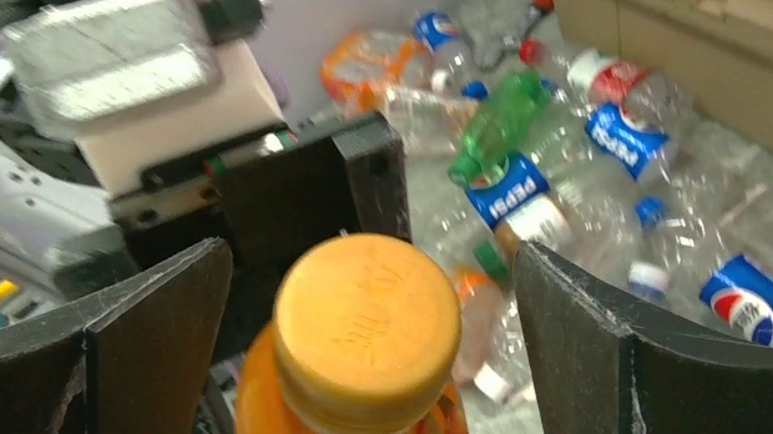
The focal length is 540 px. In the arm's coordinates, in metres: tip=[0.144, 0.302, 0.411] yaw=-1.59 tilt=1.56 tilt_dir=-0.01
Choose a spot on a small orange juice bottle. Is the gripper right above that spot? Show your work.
Small orange juice bottle: at (350, 419)
Going straight down, the gripper lands: below the picture
Error right in the picture ≈ 0.004 m
Error up in the picture ≈ -0.049 m, ignoring height (the point only appears above the landing spot because of the viewpoint)
Picture right, in the arm's axes = (cos(yaw), sin(yaw)) = (cos(-1.59), sin(-1.59)) = (-0.019, -1.000)
Picture up, in the arm's axes = (-sin(yaw), cos(yaw)) = (1.000, -0.019)
Move = error right · picture right + error up · picture up = 0.004 · (-0.019, -1.000) + (-0.049) · (1.000, -0.019) = (-0.049, -0.003) m
Goal = tip + move = (0.144, 0.302) + (-0.049, -0.003) = (0.095, 0.299) m
Length of the move = √((-0.049)² + (-0.003)²) = 0.049 m
Lined up (within 0.02 m)? 0.049 ≥ 0.02, so no
